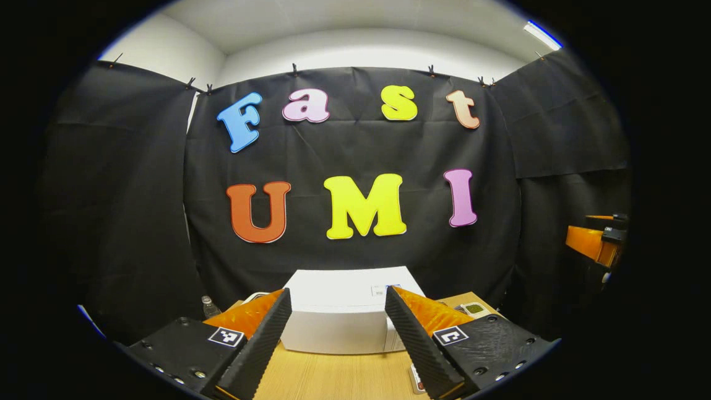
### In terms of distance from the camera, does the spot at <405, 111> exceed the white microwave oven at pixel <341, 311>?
yes

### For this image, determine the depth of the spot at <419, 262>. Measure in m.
Around 0.84m.

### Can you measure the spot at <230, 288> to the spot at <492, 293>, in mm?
About 1456mm apart.

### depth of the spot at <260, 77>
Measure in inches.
Roughly 33in.

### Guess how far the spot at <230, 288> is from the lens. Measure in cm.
Somewhere near 76cm.

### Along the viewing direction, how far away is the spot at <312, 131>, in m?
Close to 0.86m.

